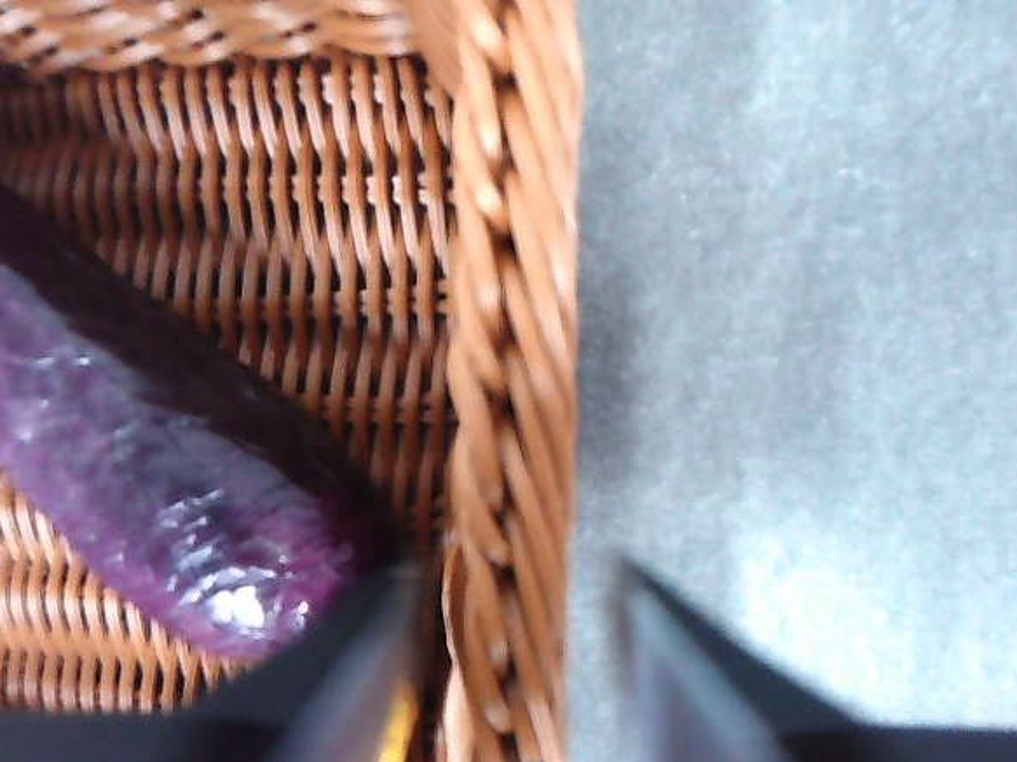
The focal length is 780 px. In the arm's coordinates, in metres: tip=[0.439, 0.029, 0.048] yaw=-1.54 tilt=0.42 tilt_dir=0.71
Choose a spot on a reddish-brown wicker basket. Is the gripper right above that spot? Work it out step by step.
Reddish-brown wicker basket: at (335, 178)
Where the gripper would land: (567, 532)
Gap right in the picture ≈ -0.044 m
Gap up in the picture ≈ 0.070 m
Picture right, in the arm's axes = (cos(yaw), sin(yaw)) = (cos(-1.54), sin(-1.54)) = (0.031, -1.000)
Picture up, in the arm's axes = (-sin(yaw), cos(yaw)) = (1.000, 0.031)
Move = gap right × picture right + gap up × picture up = -0.044 × (0.031, -1.000) + 0.070 × (1.000, 0.031) = (0.069, 0.046) m
Goal = tip + move = (0.439, 0.029) + (0.069, 0.046) = (0.508, 0.075) m
Length of the move = √(0.069² + 0.046²) = 0.083 m
Lined up (within 0.02 m)? 0.083 ≥ 0.02, so no
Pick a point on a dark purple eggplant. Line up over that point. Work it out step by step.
Dark purple eggplant: at (208, 501)
Where the gripper would land: (567, 532)
Gap right in the picture ≈ -0.048 m
Gap up in the picture ≈ 0.011 m
Picture right, in the arm's axes = (cos(yaw), sin(yaw)) = (cos(-1.54), sin(-1.54)) = (0.031, -1.000)
Picture up, in the arm's axes = (-sin(yaw), cos(yaw)) = (1.000, 0.031)
Move = gap right × picture right + gap up × picture up = -0.048 × (0.031, -1.000) + 0.011 × (1.000, 0.031) = (0.010, 0.048) m
Goal = tip + move = (0.439, 0.029) + (0.010, 0.048) = (0.449, 0.077) m
Length of the move = √(0.010² + 0.048²) = 0.049 m
Lined up before the move (within 0.02 m)? 0.049 ≥ 0.02, so no
